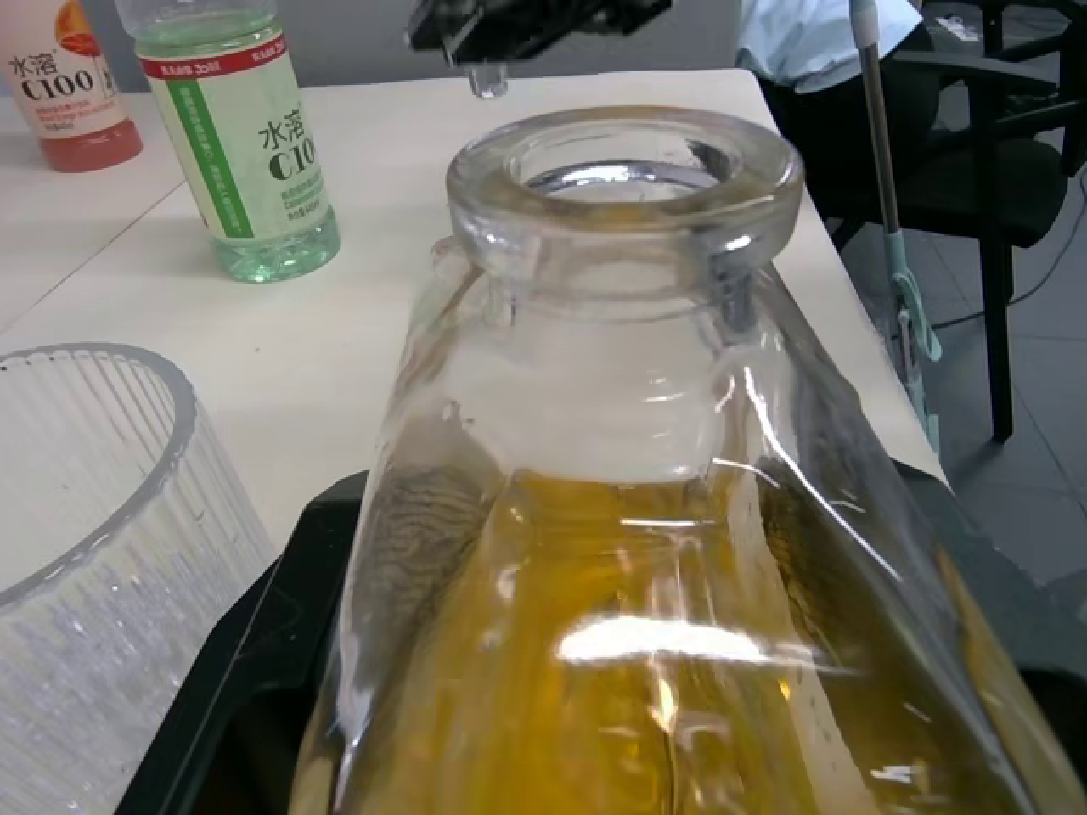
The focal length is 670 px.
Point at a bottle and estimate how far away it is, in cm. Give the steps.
Pixel: (213, 55)
Opposite edges: (175, 148), (301, 106)
Size in the image = √((301 − 175)² + (148 − 106)²) = 133 px
Physical size ≈ 5.7 cm
Depth = focal length × physical size ÷ size in the image = 670 × 5.7 ÷ 133 = 28.7 cm
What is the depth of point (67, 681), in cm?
9.5
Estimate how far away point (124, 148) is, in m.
0.466
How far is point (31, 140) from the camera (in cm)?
51.7
